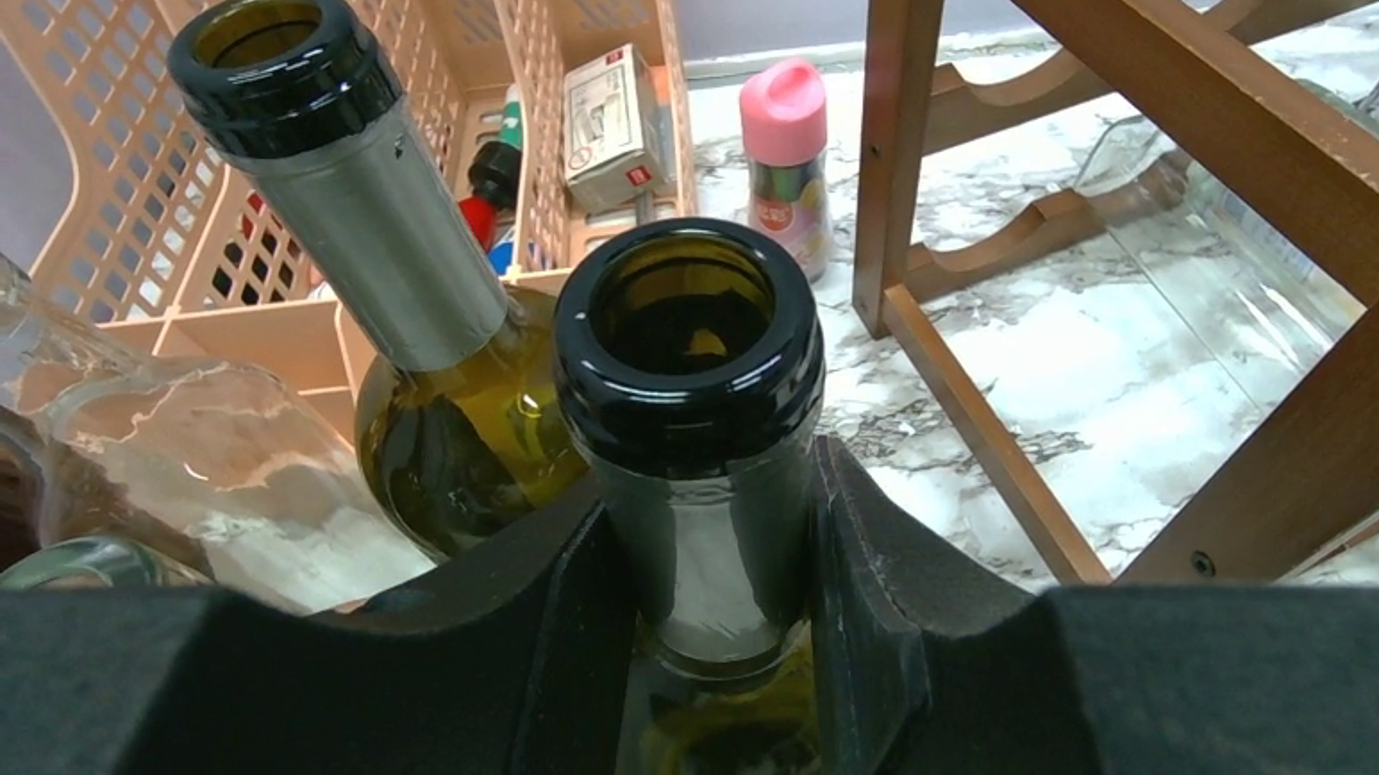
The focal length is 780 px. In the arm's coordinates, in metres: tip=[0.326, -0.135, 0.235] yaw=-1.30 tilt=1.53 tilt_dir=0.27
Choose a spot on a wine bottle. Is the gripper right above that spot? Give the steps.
Wine bottle: pixel (281, 70)
Where the gripper would land: (766, 721)
Gap right in the picture ≈ -0.058 m
Gap up in the picture ≈ 0.021 m
Picture right, in the arm's axes = (cos(yaw), sin(yaw)) = (cos(-1.30), sin(-1.30)) = (0.267, -0.964)
Picture up, in the arm's axes = (-sin(yaw), cos(yaw)) = (0.964, 0.267)
Move = gap right × picture right + gap up × picture up = -0.058 × (0.267, -0.964) + 0.021 × (0.964, 0.267) = (0.005, 0.062) m
Target = tip + move = (0.326, -0.135) + (0.005, 0.062) = (0.331, -0.073) m
Length of the move = √(0.005² + 0.062²) = 0.062 m
Lined up (within 0.02 m)? 0.062 ≥ 0.02, so no
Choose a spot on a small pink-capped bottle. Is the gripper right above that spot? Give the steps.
Small pink-capped bottle: pixel (786, 213)
Where the gripper would land: (766, 721)
Gap right in the picture ≈ 0.015 m
Gap up in the picture ≈ 0.231 m
Picture right, in the arm's axes = (cos(yaw), sin(yaw)) = (cos(-1.30), sin(-1.30)) = (0.267, -0.964)
Picture up, in the arm's axes = (-sin(yaw), cos(yaw)) = (0.964, 0.267)
Move = gap right × picture right + gap up × picture up = 0.015 × (0.267, -0.964) + 0.231 × (0.964, 0.267) = (0.227, 0.047) m
Target = tip + move = (0.326, -0.135) + (0.227, 0.047) = (0.553, -0.088) m
Length of the move = √(0.227² + 0.047²) = 0.232 m
Lined up (within 0.02 m)? 0.232 ≥ 0.02, so no
